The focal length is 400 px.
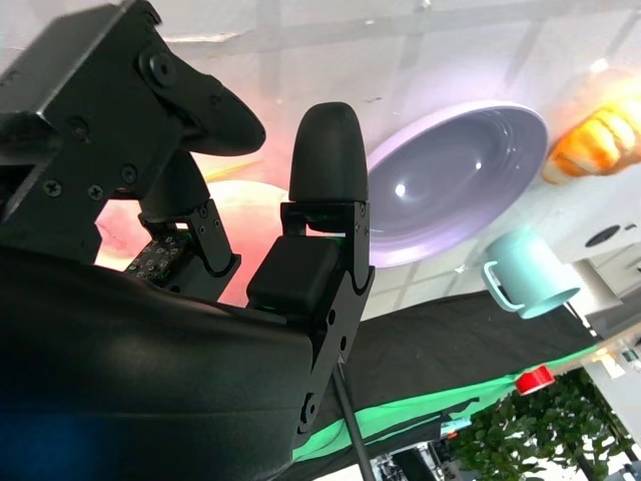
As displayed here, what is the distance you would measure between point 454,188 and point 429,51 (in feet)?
0.516

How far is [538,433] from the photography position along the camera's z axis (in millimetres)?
3650

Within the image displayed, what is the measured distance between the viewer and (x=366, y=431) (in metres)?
0.957

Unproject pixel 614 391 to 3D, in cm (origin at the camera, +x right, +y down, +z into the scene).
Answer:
(181.4, 92.2, 243.1)

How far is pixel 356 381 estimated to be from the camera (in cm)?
86.5

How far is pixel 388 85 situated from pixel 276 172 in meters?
0.095

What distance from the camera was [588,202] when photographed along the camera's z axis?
51.5cm

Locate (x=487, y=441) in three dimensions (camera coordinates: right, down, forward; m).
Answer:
(1.551, 1.874, 3.703)

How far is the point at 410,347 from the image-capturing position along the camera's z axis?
3.055 feet

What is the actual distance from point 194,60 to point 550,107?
0.944 feet

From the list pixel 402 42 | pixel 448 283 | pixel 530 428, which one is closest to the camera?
pixel 402 42

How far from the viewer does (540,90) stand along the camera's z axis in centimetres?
30.7

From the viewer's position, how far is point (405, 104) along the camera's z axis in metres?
0.271

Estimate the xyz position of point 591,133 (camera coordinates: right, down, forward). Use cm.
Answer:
(23.8, -9.7, 34.7)

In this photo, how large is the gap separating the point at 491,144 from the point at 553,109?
65 millimetres

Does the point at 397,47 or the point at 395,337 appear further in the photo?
the point at 395,337

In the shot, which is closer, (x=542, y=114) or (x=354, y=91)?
(x=354, y=91)

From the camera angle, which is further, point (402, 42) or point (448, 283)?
point (448, 283)

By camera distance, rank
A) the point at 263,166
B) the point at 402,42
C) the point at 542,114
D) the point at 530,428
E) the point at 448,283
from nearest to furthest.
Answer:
the point at 402,42 < the point at 263,166 < the point at 542,114 < the point at 448,283 < the point at 530,428

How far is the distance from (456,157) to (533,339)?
850mm

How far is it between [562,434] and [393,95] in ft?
14.466

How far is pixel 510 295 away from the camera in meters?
0.492

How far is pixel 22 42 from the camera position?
16.5cm
